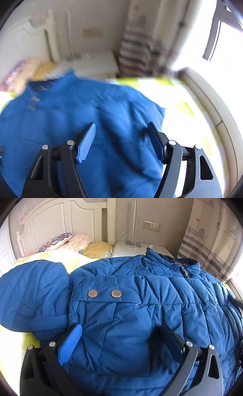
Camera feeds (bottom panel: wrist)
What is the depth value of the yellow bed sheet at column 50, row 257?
183 mm
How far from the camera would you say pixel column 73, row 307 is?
112 mm
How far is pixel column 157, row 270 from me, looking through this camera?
188 mm
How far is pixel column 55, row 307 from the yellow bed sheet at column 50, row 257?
174 mm
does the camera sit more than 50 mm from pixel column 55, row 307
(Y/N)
Y
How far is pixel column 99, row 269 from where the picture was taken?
185 mm
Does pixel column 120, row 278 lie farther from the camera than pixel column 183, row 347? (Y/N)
Y
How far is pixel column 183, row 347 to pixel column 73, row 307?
132 mm
